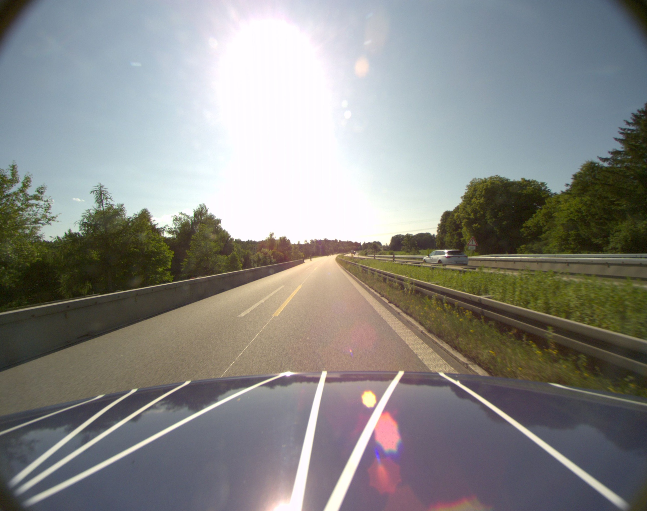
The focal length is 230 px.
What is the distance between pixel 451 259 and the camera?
611 inches

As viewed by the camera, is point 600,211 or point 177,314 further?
point 600,211

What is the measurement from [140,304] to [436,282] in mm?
7967

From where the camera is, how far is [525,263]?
506 inches

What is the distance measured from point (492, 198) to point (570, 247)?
91.8 feet

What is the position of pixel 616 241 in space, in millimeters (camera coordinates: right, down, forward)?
(29135, -1617, 22658)

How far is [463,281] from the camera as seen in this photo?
5.92 meters

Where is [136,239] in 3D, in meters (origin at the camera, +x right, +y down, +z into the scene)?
(-10.85, -1.07, 13.10)

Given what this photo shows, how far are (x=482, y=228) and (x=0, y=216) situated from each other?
222 feet

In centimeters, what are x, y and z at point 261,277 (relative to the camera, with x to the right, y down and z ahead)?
(-459, 142, 1645)

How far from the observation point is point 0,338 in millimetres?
3324

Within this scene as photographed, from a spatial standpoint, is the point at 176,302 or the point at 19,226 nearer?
the point at 176,302

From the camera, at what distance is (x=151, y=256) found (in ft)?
46.1

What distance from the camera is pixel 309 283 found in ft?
43.7

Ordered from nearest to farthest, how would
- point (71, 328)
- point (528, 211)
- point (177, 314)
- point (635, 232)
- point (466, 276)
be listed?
point (71, 328) < point (466, 276) < point (177, 314) < point (635, 232) < point (528, 211)

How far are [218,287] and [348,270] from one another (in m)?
11.9

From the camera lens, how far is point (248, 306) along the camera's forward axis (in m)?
7.71

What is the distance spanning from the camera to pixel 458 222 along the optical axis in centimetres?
6096

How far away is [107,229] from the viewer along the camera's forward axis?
509 inches

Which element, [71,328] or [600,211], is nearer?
[71,328]

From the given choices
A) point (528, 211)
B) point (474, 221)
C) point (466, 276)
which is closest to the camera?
point (466, 276)

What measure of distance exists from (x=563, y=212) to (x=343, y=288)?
39929mm

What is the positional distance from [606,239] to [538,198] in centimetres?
2752
